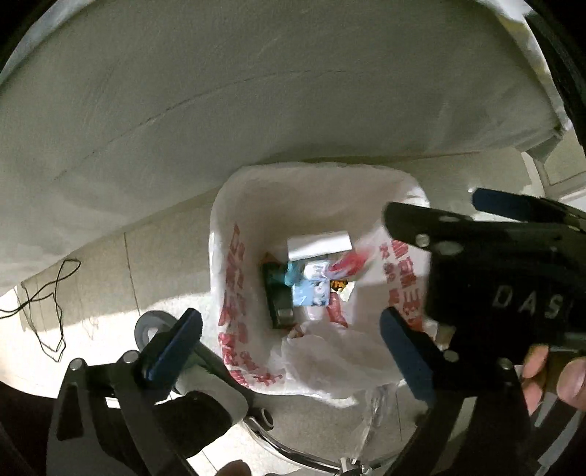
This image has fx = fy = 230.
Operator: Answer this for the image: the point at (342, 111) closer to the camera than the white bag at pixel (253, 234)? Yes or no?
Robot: yes
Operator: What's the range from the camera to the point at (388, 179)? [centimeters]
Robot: roughly 22.5 cm
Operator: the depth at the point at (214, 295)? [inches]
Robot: roughly 7.4 in
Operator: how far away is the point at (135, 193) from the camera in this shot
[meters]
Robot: roughly 0.156 m
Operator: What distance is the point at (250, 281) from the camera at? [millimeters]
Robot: roughly 295 mm
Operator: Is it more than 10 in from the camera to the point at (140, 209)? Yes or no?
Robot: no
